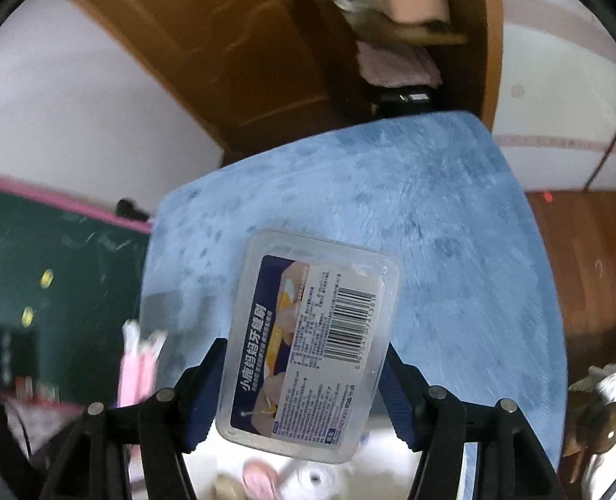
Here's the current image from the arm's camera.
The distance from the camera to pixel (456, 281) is 242 millimetres.
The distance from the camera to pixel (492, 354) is 199 millimetres.
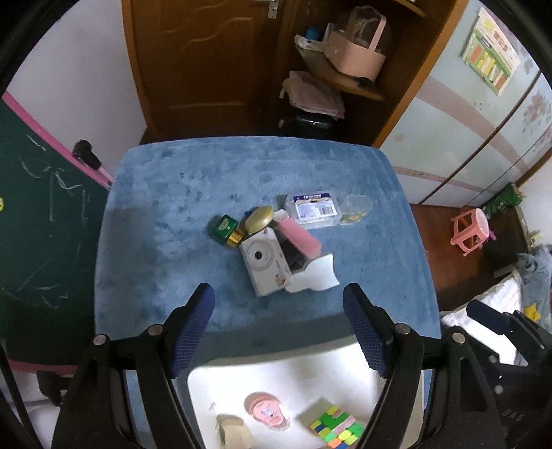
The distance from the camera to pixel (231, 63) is 889 millimetres.
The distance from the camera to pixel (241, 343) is 270 millimetres.
